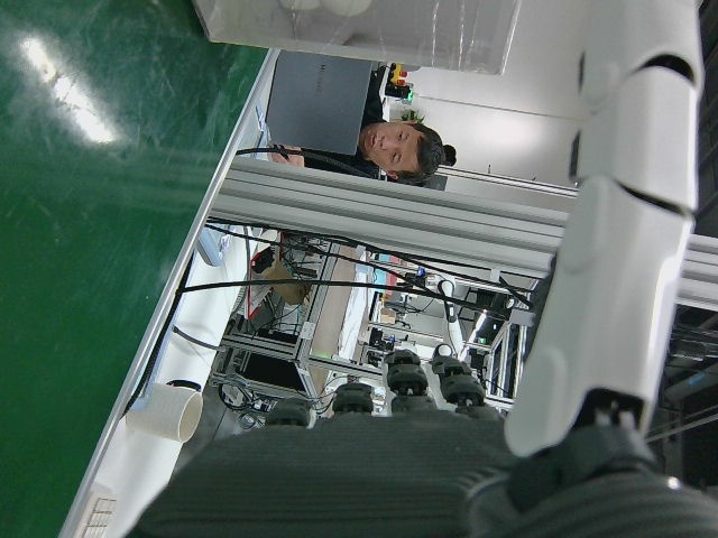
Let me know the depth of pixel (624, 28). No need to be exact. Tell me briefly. The camera is separated from pixel (624, 28) by 9 centimetres.
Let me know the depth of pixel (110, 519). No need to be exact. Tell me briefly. The camera is separated from pixel (110, 519) by 81 centimetres.
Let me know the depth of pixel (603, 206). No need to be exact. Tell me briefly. The camera is separated from pixel (603, 206) by 9 centimetres.
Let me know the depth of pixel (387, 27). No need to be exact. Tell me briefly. The camera is separated from pixel (387, 27) by 27 centimetres.
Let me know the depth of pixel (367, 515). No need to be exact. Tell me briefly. The camera is separated from pixel (367, 515) by 8 centimetres.
